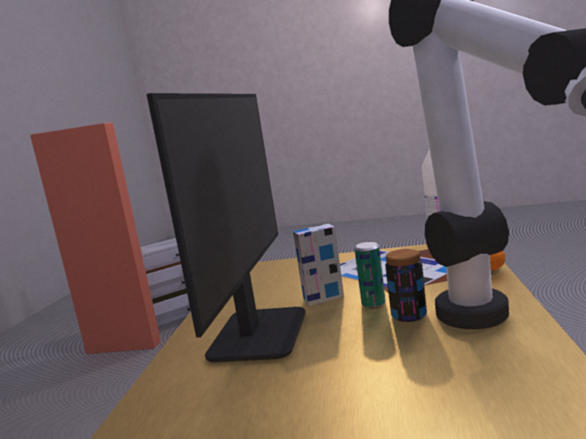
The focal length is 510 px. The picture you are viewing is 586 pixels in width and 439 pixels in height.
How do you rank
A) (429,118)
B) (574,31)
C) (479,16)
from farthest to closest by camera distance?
1. (429,118)
2. (479,16)
3. (574,31)

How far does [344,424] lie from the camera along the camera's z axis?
709 millimetres

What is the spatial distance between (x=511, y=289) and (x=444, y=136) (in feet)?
1.28

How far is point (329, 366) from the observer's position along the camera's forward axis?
871 mm

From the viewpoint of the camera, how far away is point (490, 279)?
37.26 inches

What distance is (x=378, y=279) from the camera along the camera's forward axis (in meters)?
1.07

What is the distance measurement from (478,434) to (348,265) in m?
0.76

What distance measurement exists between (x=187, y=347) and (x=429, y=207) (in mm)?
732

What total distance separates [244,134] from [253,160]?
73 mm

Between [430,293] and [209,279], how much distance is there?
0.54 meters

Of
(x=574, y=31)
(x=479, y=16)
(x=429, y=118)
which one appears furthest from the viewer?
(x=429, y=118)

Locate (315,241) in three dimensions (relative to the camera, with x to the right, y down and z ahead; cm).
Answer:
(4.9, 4.9, 112.3)

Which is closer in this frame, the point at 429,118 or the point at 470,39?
the point at 470,39

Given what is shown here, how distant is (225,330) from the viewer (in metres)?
1.06

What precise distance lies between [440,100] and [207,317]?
54.1 centimetres

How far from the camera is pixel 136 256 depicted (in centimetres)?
250.8

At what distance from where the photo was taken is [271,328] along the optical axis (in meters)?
1.03

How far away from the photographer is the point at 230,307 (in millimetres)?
1208

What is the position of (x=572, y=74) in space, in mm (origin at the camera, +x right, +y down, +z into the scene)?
(381, -198, 694)

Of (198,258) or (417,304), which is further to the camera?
(417,304)

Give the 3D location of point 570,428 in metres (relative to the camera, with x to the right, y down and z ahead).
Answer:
(0.346, 0.260, 0.633)

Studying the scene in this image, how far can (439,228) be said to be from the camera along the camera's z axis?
927 mm
